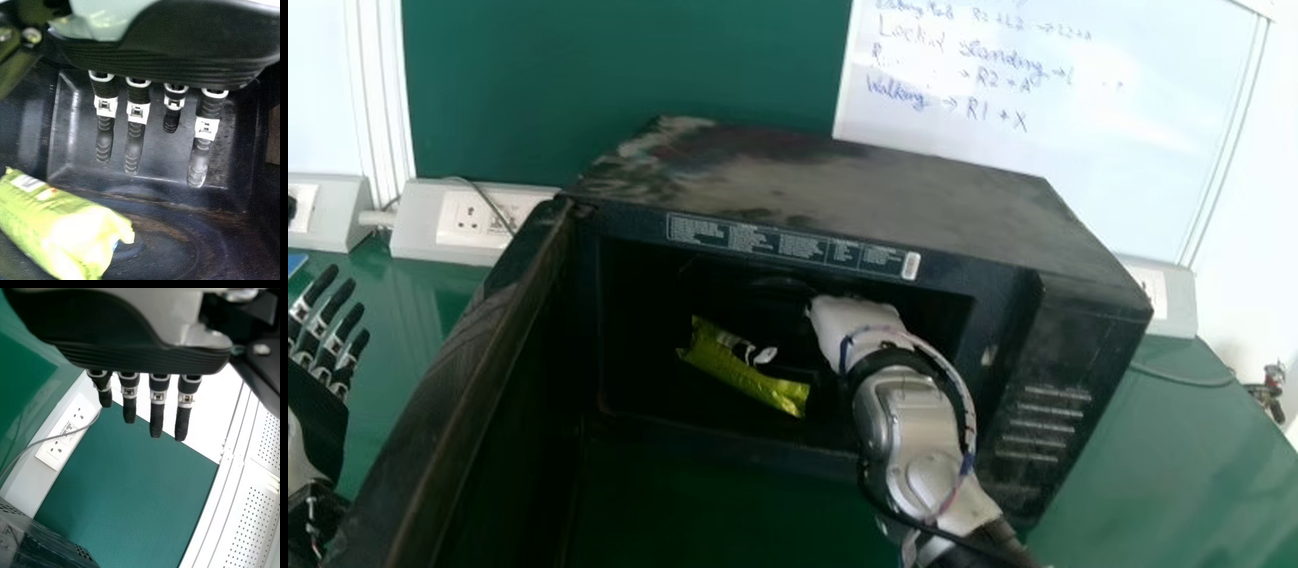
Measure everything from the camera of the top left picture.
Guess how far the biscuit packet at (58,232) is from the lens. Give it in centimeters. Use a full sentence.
The depth at the biscuit packet at (58,232) is 13.7 cm.
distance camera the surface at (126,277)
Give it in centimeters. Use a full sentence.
The surface at (126,277) is at a depth of 15.5 cm.
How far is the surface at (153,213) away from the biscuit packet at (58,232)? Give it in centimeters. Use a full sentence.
The 3D distance between the surface at (153,213) and the biscuit packet at (58,232) comes to 19.7 cm.
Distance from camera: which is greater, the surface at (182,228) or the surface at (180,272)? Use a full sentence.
Out of the surface at (182,228) and the surface at (180,272), the one further from the camera is the surface at (182,228).
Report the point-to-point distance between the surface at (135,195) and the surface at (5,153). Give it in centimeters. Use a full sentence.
The distance of the surface at (135,195) from the surface at (5,153) is about 19.2 cm.
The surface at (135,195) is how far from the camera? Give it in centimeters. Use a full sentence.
The depth at the surface at (135,195) is 36.8 cm.
